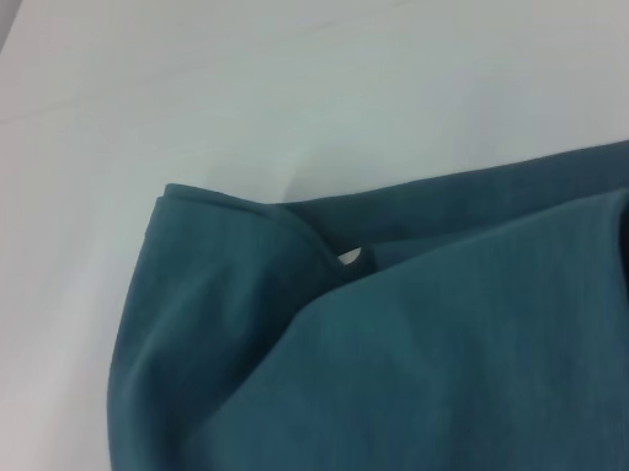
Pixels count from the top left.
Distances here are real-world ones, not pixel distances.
### Judging from the image, how far is pixel <112, 205> from pixel <102, 321>?
The estimated distance from pixel <102, 321> to pixel <112, 205> is 8.0 cm.

### ok so pixel <17, 89> and pixel <427, 97>, which one is further away from the camera in this shot
Comparing pixel <17, 89> with pixel <427, 97>, the object at greater depth is pixel <17, 89>.

### Tell me the distance between the camera and pixel <442, 215>.
From the viewpoint of this photo, pixel <442, 215> is 29.2 cm away.

### Please report the distance between the lens and pixel <326, 205>.
From where the picture was taken, pixel <326, 205> is about 33.3 cm away.

### What's the depth of pixel <112, 205> in this frame?
Pixel <112, 205> lies at roughly 45.5 cm from the camera.

